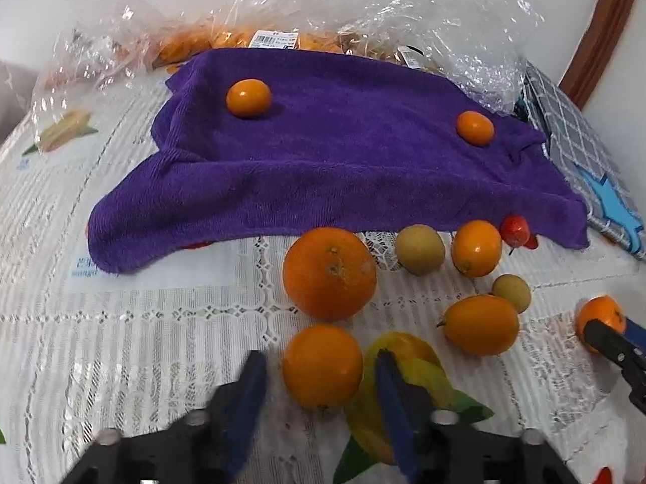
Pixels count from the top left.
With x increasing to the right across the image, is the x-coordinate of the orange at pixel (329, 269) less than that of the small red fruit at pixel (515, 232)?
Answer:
Yes
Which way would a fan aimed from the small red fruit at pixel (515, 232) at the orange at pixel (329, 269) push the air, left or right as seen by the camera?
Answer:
Left
